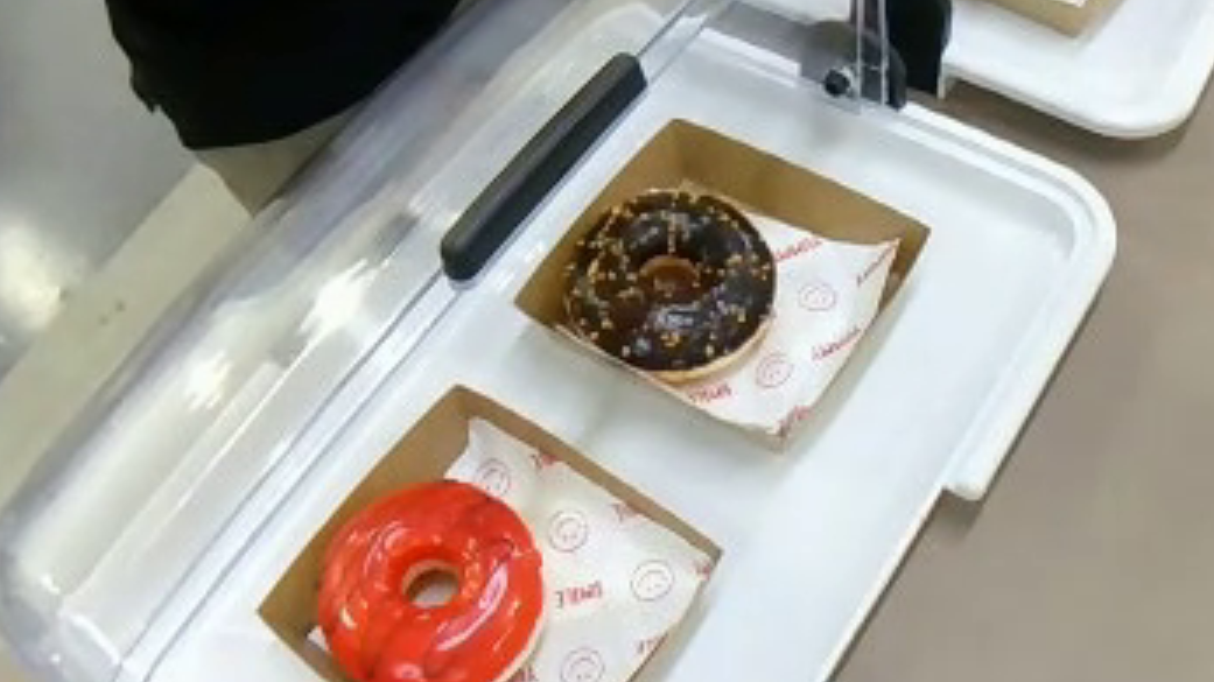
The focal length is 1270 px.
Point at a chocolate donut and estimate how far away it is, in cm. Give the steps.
Position in the image: (669, 285)
Edge pixels: (587, 238), (765, 327)
Span in pixels = sqrt((765 - 587)**2 + (327 - 238)**2) = 199 px
Physical span ~ 9.3 cm
Distance from the camera = focal length * physical span / span in pixels = 1270 * 9.3 / 199 = 59.4 cm
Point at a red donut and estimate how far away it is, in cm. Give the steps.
Position in the image: (414, 652)
Edge pixels: (328, 638), (535, 555)
Span in pixels = sqrt((535 - 328)**2 + (638 - 555)**2) = 223 px
Physical span ~ 8.7 cm
Distance from the camera = focal length * physical span / span in pixels = 1270 * 8.7 / 223 = 49.5 cm
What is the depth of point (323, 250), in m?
0.559
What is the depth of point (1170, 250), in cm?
66.3
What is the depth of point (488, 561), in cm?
48.0
